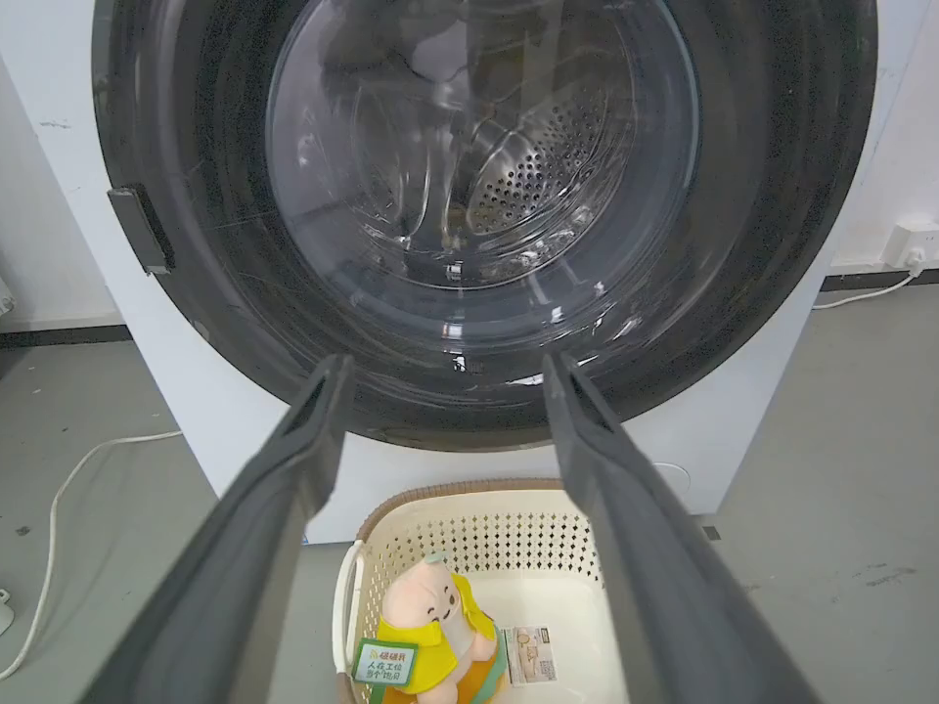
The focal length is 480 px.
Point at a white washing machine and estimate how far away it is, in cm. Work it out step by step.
Pixel: (445, 187)
Edge pixels: (102, 270), (826, 270)
Size in the image = 826 - 102 = 724 px
Physical size ≈ 59.4 cm
Depth = focal length · physical size / size in the image = 480 · 59.4 / 724 = 39.4 cm
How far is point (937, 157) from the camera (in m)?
0.885
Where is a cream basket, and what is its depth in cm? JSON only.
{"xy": [510, 529], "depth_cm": 54.8}
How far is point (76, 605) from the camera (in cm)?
58.7
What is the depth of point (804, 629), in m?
0.518
